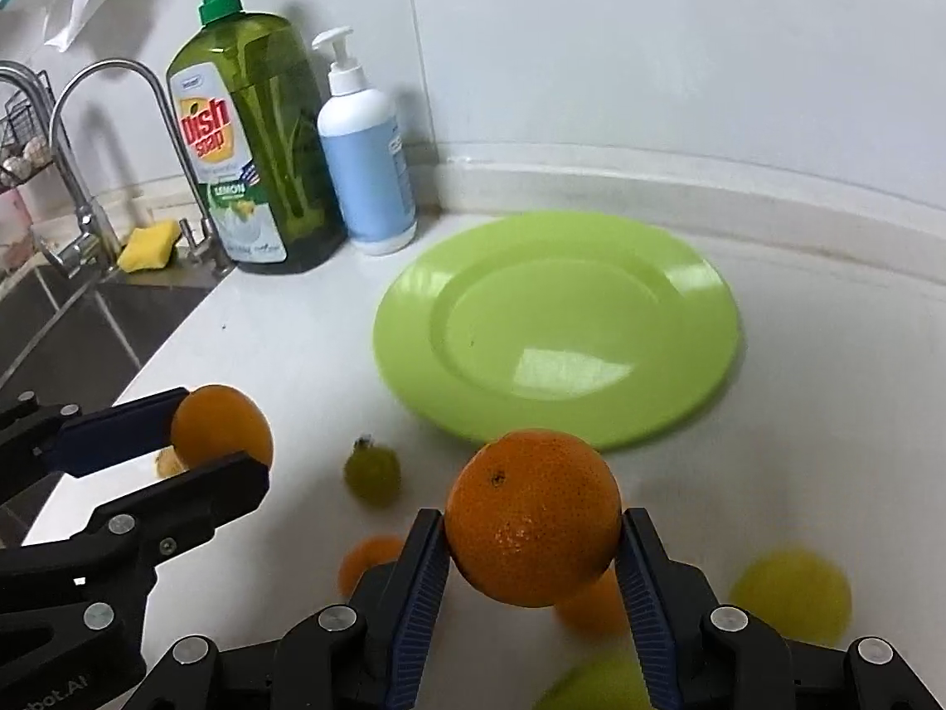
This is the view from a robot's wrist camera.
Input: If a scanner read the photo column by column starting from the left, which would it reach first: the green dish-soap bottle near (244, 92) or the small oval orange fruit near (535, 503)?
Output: the green dish-soap bottle
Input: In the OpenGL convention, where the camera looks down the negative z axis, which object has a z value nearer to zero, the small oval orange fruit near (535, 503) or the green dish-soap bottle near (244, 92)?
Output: the small oval orange fruit
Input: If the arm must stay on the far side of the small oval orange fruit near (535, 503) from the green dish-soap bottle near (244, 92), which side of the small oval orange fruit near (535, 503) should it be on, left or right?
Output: right
